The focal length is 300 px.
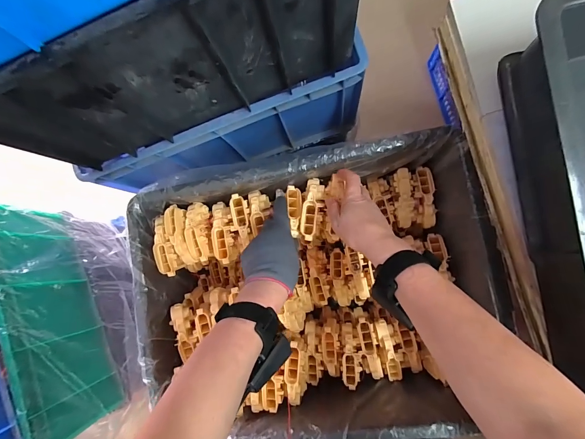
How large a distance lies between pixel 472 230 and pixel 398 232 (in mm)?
164

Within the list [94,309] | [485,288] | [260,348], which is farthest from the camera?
[94,309]

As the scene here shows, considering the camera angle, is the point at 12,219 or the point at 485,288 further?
the point at 12,219

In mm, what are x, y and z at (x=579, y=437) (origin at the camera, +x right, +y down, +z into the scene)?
(184, 140, 191)

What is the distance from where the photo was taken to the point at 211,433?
0.756 ft

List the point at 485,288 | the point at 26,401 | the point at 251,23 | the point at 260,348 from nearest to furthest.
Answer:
1. the point at 260,348
2. the point at 251,23
3. the point at 485,288
4. the point at 26,401

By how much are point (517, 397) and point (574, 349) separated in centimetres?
14.1

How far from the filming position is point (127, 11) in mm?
264

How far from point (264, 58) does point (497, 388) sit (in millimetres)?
422

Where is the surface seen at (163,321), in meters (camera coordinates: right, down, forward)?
(-0.211, 0.167, 0.475)

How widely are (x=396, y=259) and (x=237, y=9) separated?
311 mm

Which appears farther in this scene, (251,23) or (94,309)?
(94,309)

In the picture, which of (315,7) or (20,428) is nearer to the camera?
(315,7)

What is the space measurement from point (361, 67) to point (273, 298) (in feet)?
1.231

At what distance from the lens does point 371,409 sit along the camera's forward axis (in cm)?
44.0

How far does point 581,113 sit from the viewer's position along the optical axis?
1.110ft

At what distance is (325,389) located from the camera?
1.642 feet

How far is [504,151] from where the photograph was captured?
0.338 m

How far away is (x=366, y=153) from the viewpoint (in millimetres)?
442

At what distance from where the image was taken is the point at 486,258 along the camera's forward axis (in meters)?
0.411

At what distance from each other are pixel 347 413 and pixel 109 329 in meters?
0.585

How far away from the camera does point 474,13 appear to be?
36.8cm
